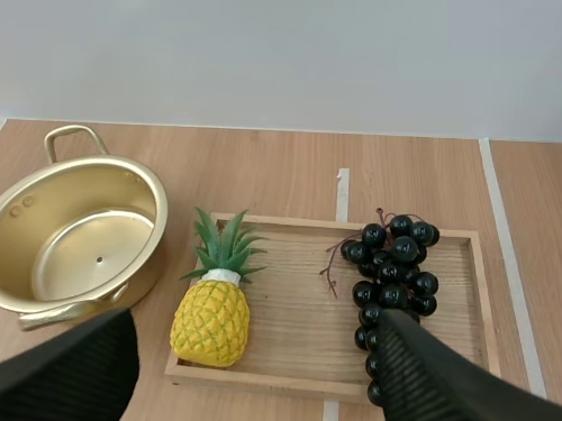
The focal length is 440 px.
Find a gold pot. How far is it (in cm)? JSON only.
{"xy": [64, 249], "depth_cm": 43.4}
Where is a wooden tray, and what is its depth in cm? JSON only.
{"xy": [301, 351], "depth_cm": 36.6}
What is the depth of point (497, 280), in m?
0.409
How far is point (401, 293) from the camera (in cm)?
34.2
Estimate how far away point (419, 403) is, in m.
0.084
